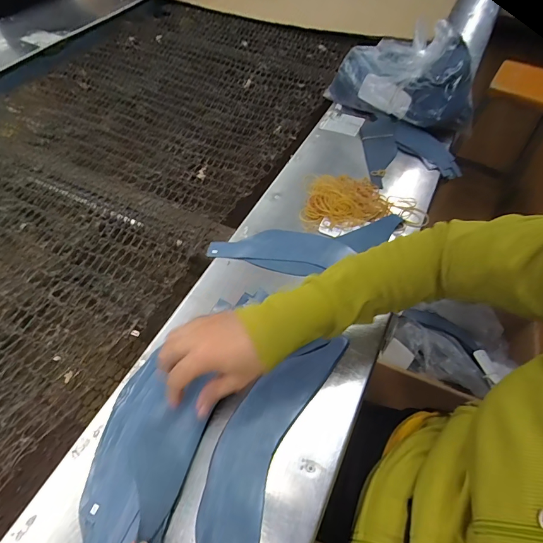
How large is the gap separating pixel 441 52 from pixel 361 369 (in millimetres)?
574

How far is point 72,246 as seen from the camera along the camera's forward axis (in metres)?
0.603

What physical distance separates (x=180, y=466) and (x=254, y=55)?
1.003 metres

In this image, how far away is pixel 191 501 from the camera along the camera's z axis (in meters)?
0.364

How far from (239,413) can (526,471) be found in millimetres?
271

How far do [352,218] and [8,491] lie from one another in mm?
679

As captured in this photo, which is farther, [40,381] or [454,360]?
[454,360]

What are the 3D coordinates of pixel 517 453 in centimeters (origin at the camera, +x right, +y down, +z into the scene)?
(15.5, 11.4, 23.0)

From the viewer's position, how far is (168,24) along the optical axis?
1071 mm

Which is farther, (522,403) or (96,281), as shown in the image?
(96,281)

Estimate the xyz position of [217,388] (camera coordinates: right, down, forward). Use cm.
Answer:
(-5.0, 10.9, 34.0)

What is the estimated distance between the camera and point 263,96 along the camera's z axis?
0.888 metres

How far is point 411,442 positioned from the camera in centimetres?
41.3

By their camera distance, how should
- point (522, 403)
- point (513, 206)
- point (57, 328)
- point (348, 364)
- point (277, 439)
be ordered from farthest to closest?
1. point (513, 206)
2. point (57, 328)
3. point (348, 364)
4. point (277, 439)
5. point (522, 403)

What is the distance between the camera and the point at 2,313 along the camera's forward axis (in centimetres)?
53.0

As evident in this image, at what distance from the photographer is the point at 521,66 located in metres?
1.385

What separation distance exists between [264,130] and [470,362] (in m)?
0.794

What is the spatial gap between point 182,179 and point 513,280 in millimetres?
577

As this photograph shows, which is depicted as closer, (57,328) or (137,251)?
(57,328)

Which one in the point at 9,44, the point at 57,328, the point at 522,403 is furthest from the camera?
the point at 9,44

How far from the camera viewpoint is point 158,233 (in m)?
0.620

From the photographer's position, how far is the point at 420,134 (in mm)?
715

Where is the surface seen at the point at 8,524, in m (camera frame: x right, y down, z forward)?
(-0.382, 0.367, 0.531)
